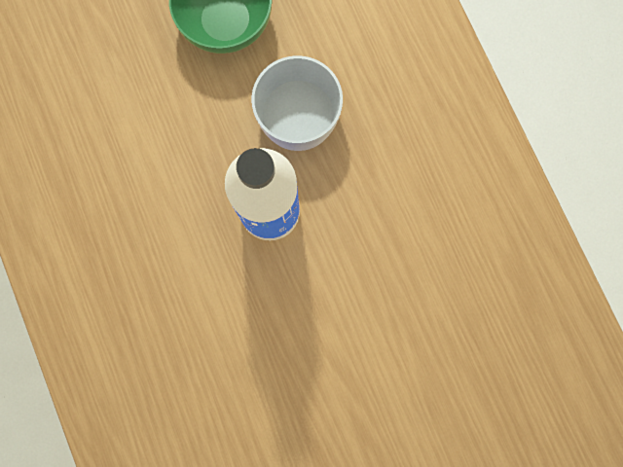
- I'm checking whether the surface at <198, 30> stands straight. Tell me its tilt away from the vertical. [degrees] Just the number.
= 54
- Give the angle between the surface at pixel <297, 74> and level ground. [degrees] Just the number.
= 81
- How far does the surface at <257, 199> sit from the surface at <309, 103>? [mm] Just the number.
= 210
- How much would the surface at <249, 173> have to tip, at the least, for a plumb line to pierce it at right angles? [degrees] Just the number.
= 0
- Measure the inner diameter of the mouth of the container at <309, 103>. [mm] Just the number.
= 87
